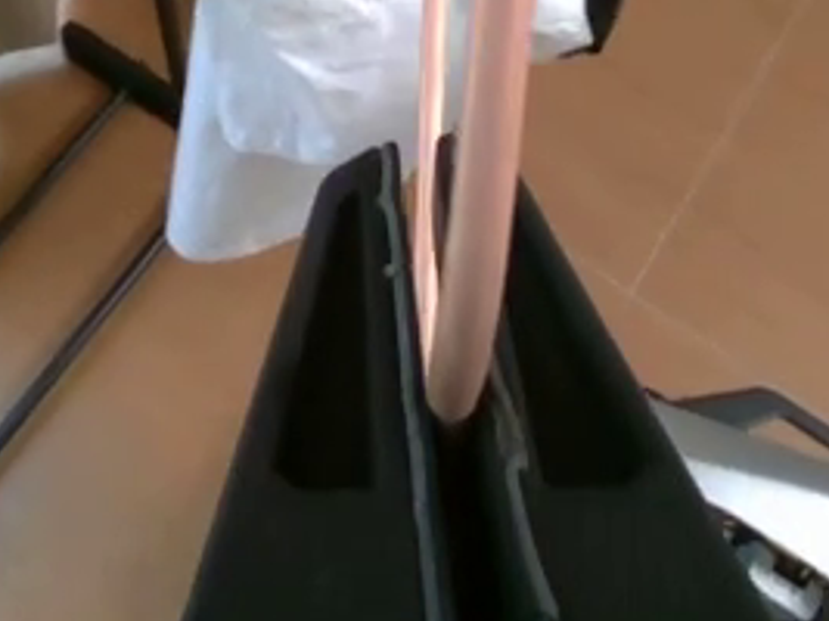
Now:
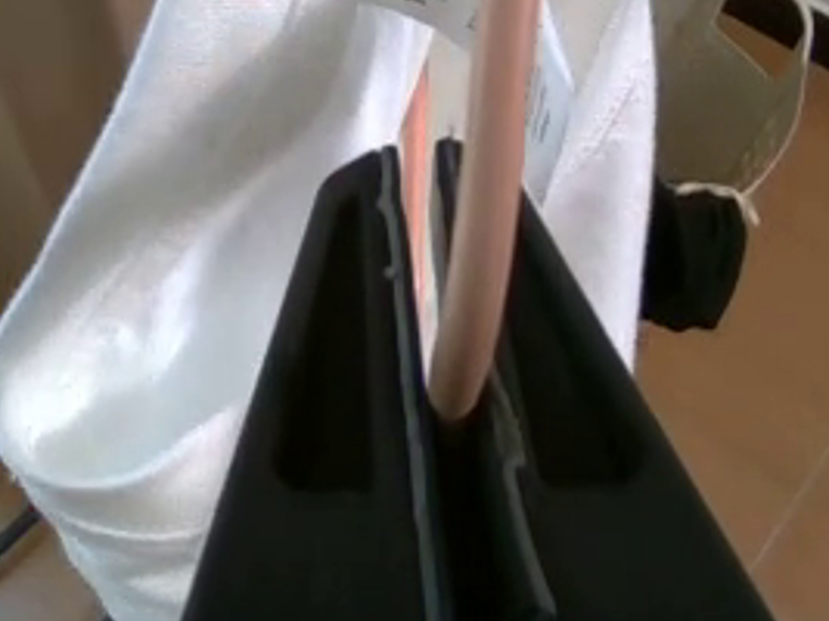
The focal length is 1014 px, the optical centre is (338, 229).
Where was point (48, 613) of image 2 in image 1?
out of view
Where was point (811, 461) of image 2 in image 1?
[693, 175]
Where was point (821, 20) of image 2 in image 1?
out of view
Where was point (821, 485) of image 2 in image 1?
[702, 197]
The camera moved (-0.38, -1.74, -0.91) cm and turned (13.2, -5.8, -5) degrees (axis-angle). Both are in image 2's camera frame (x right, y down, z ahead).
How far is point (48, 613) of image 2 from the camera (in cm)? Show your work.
Same point in image 1: out of view, so can't triangulate
Depth by eye ≈ 115.6 cm
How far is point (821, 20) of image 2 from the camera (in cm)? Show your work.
Same point in image 1: out of view, so can't triangulate
Depth by eye ≈ 162.1 cm
